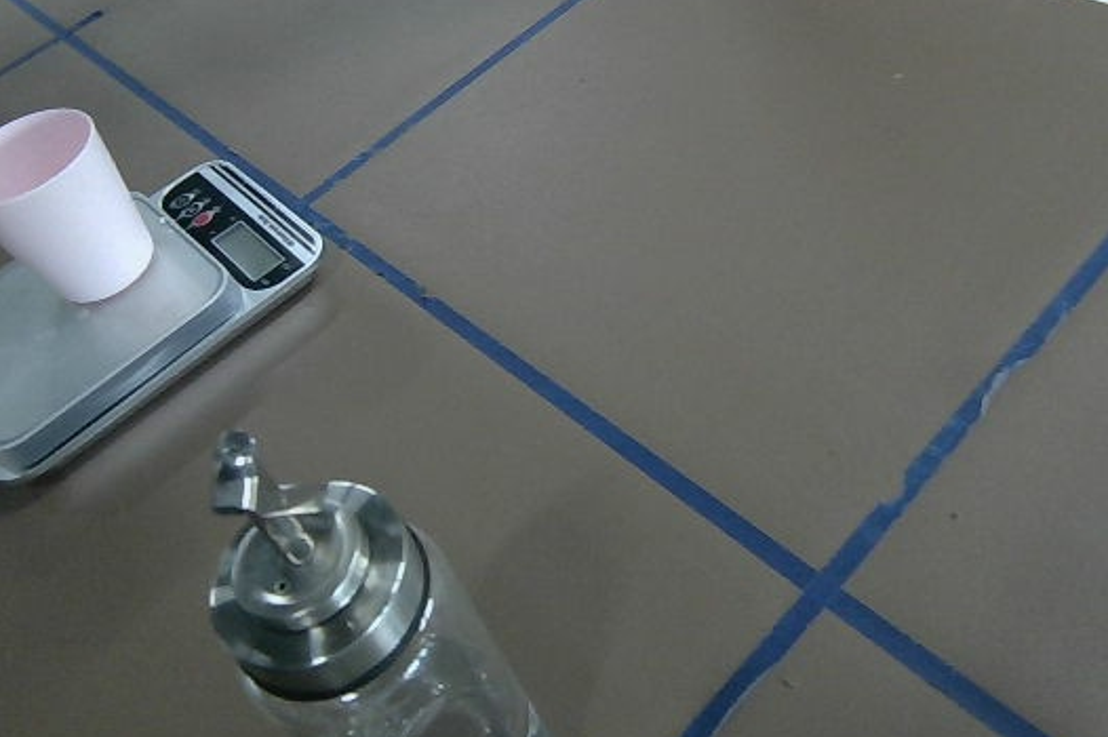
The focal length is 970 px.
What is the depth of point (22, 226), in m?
0.47
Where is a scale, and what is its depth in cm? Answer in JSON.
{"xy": [38, 371], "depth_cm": 50.4}
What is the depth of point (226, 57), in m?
0.76
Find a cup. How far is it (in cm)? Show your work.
Position in the image: (68, 177)
Edge pixels: (3, 125), (93, 301)
Apparent span = √((93 - 3)² + (301 - 125)²) = 198 px
Real span ≈ 10.3 cm
Depth = focal length × real span / apparent span = 970 × 10.3 / 198 = 50.5 cm
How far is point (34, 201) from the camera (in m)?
0.47
